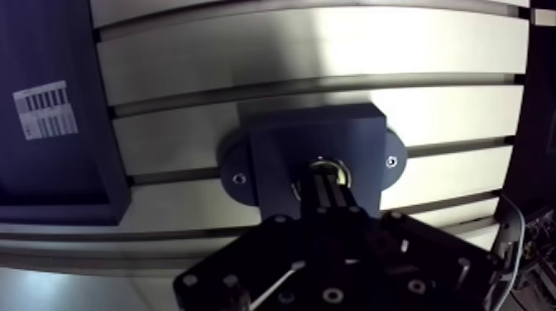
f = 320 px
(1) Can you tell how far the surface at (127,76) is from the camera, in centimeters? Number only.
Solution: 17.1
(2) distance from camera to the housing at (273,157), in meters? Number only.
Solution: 0.170
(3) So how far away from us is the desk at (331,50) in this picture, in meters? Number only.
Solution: 0.168
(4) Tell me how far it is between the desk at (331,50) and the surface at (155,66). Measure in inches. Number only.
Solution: 4.0
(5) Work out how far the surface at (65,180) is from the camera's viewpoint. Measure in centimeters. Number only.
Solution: 19.4
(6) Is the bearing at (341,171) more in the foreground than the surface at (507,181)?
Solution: Yes.
